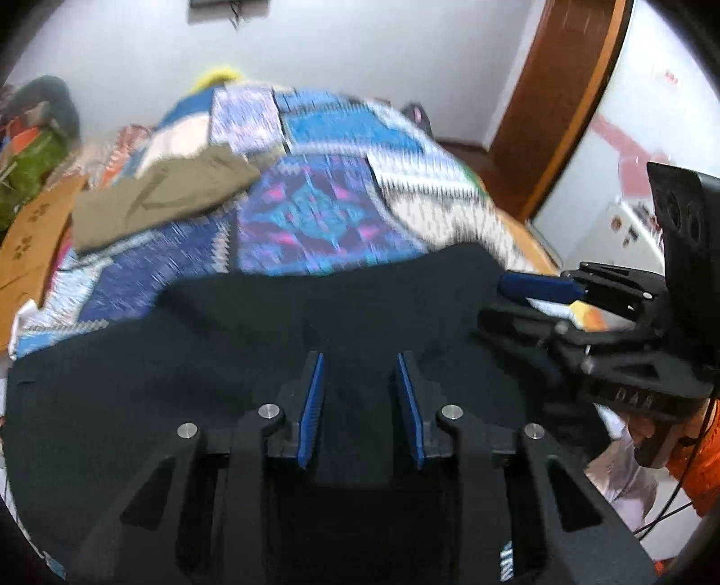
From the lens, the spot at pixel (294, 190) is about 33.6 cm away.
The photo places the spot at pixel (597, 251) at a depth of 72.7 cm.
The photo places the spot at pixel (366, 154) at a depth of 42.5 cm.
